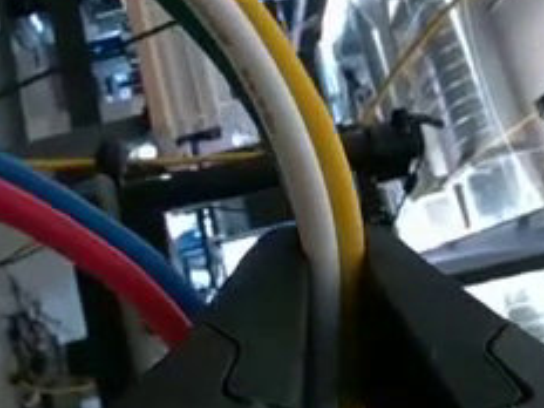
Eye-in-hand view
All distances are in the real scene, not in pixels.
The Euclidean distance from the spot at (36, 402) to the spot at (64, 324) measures 14.6 inches.
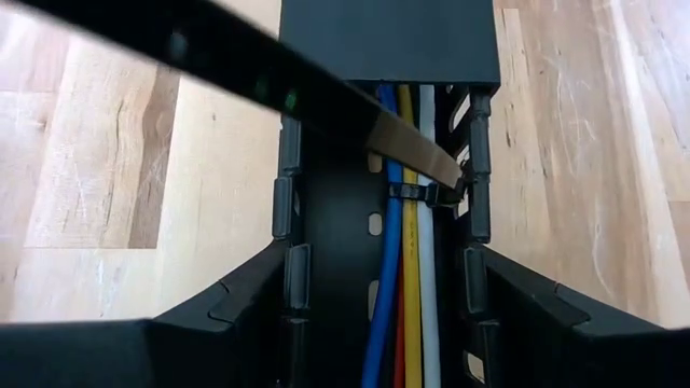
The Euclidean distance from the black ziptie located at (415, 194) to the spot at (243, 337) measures 2.1 inches.
